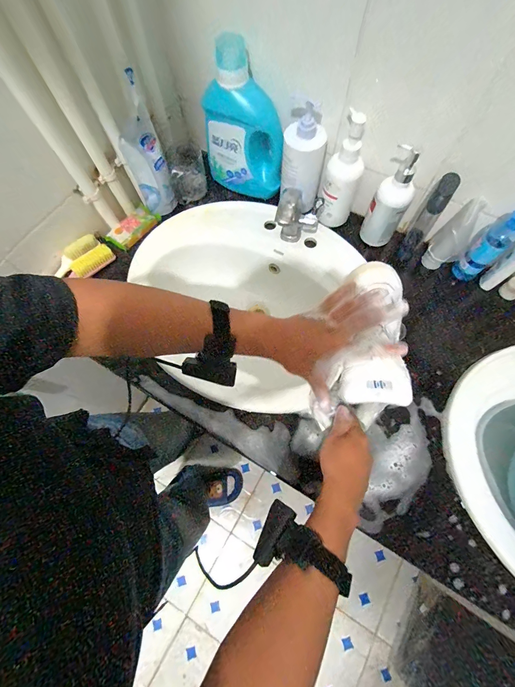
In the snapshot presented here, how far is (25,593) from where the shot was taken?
0.309 metres

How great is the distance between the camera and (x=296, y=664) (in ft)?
0.886

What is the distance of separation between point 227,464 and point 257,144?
108.9 cm

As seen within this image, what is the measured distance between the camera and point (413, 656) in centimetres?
96.6

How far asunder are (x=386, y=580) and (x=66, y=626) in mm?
1150

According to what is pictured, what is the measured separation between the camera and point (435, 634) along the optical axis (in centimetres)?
96.0

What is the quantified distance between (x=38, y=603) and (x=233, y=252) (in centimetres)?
63.1

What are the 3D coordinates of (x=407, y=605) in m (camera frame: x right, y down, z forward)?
(0.513, 0.895, 1.025)

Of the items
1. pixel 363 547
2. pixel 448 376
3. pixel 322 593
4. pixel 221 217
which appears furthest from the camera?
pixel 363 547

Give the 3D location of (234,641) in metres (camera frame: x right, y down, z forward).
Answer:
(-0.022, 0.284, 0.286)

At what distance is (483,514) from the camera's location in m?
0.475

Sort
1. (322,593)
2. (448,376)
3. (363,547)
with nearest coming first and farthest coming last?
(322,593) < (448,376) < (363,547)

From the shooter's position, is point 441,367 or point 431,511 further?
point 441,367

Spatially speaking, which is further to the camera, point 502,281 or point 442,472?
point 502,281

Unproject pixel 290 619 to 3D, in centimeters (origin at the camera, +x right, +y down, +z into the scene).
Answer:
(3.1, 26.5, 28.8)

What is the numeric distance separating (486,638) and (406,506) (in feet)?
2.726

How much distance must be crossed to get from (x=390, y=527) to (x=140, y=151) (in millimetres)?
789

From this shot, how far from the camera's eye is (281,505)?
380 mm

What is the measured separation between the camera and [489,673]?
842mm

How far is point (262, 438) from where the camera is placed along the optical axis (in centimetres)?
54.2

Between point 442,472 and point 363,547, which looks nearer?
point 442,472

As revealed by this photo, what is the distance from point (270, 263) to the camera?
68.2cm

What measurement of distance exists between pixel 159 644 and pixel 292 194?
1408mm
